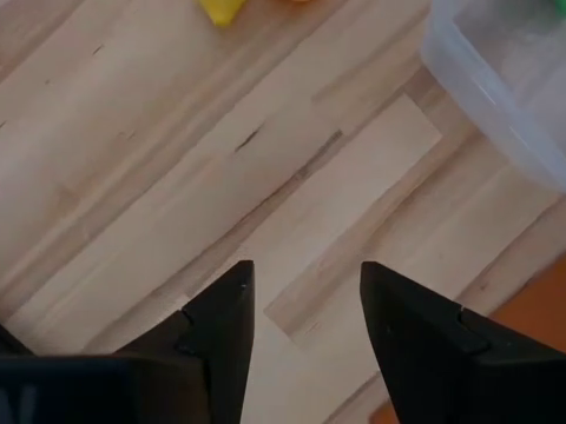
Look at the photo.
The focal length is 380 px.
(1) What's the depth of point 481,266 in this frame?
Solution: 10.9 in.
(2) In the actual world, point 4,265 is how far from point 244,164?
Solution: 6.8 in.
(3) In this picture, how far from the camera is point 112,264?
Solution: 9.9 in.
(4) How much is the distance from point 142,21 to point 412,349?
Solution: 10.0 in.
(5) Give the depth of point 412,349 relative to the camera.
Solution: 3.0 in.
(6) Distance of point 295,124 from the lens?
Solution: 10.2 in.
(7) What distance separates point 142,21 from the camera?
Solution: 9.6 in.
